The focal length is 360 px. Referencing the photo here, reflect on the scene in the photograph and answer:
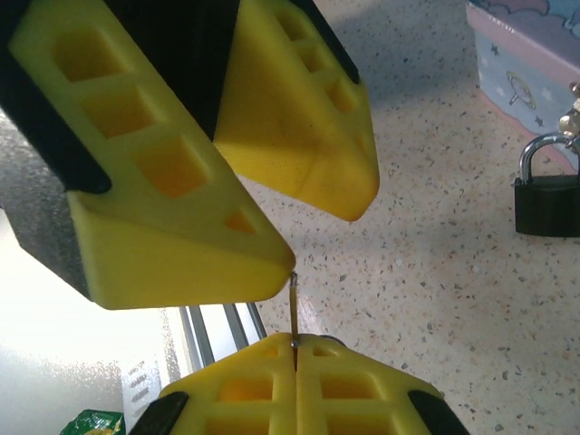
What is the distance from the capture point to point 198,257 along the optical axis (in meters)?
0.059

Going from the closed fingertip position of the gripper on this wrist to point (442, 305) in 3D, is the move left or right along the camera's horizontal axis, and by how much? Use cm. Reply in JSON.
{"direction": "right", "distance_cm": 8.0}

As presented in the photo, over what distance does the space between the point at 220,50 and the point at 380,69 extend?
0.704 feet

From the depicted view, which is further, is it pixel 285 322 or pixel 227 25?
pixel 285 322

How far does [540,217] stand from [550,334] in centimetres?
5.4

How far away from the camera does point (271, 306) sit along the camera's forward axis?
0.788ft

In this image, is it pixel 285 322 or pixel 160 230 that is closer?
pixel 160 230

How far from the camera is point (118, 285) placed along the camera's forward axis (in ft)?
0.202

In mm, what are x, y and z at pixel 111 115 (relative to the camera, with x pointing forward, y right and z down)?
(59, -30, -18)

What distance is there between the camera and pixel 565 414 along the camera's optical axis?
5.84 inches

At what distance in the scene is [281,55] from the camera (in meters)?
0.089

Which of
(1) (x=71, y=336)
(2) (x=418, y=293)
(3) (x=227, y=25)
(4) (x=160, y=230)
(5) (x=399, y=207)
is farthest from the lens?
(1) (x=71, y=336)

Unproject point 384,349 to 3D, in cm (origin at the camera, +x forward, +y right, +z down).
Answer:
(19.4, 5.1, 7.0)

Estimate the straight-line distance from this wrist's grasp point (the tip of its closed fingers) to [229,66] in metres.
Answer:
0.081

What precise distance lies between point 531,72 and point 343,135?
12.8 cm

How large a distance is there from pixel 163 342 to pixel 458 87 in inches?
11.22

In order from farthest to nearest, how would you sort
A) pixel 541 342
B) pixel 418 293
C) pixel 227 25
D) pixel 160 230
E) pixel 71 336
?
pixel 71 336 > pixel 418 293 > pixel 541 342 > pixel 227 25 > pixel 160 230

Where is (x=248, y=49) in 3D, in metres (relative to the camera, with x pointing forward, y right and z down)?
(0.093, -0.011, -0.046)

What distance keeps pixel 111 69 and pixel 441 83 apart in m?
0.239

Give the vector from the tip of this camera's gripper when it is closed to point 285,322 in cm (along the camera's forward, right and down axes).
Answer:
(13.7, -0.5, 3.1)

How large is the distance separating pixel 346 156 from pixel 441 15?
0.829 feet

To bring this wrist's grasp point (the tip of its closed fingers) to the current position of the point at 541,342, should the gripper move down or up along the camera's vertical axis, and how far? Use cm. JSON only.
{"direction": "down", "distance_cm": 2.1}

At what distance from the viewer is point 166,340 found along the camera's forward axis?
0.276 meters

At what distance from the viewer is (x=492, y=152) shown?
20.9 centimetres

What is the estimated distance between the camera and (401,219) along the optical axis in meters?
0.220

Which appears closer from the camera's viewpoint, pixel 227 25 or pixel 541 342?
pixel 227 25

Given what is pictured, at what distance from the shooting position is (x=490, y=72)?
0.194m
